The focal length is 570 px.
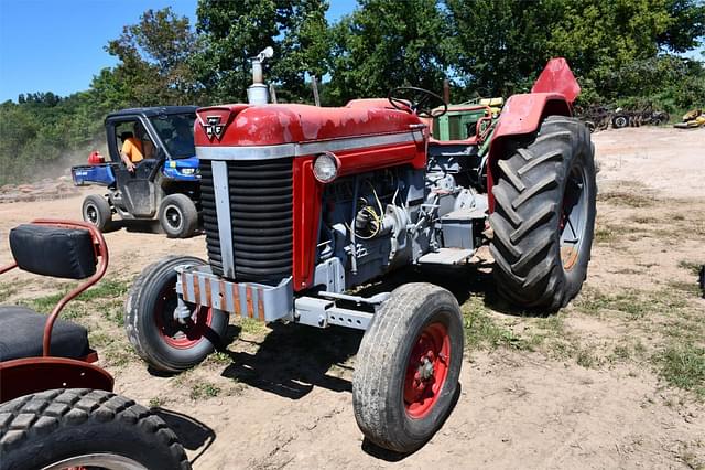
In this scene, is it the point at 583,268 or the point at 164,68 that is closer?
the point at 583,268

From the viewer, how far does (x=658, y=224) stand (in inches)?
286

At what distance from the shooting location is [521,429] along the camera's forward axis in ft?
9.62

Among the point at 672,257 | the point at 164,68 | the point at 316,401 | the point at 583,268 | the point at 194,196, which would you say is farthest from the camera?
the point at 164,68

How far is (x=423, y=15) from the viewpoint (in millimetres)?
26422

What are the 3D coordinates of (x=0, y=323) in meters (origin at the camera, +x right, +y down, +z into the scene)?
(-1.42, 0.36, 2.29)

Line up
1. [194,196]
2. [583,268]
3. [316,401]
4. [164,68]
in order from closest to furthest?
[316,401]
[583,268]
[194,196]
[164,68]

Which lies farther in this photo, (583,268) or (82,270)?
(583,268)

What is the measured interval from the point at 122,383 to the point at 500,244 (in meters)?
2.66

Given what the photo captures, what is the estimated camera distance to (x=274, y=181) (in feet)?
9.53

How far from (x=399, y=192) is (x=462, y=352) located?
1386 millimetres

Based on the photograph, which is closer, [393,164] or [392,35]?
[393,164]

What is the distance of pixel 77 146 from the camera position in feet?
76.0

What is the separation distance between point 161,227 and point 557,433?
7.64m

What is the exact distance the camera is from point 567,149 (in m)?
4.10

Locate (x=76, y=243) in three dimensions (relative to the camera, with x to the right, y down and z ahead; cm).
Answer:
(-101, 3, 207)

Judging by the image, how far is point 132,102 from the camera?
1067 inches

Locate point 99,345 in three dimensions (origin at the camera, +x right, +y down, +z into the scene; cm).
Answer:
(-191, 84, 429)

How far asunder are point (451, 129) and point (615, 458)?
398 cm

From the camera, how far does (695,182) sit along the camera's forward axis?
10.1 metres

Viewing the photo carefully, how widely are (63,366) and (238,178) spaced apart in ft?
4.12

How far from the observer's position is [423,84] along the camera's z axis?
27.2m

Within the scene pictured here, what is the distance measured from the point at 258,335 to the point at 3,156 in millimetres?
21503
